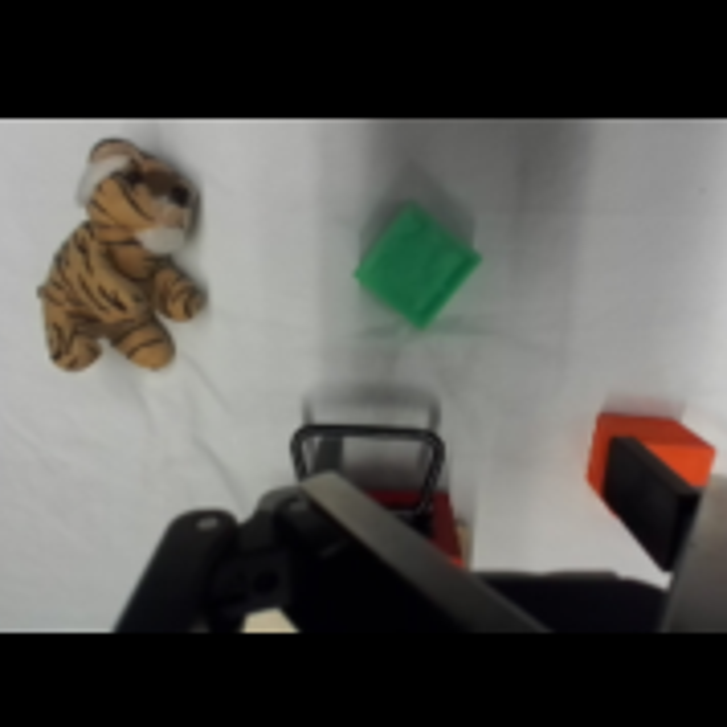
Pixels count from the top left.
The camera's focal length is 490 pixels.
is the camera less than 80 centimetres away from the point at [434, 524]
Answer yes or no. Yes.
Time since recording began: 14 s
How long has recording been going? Recording has been going for 14 seconds.
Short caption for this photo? Gripper above toys on white cloth
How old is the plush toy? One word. Unknown
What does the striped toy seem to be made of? Soft plush fabric
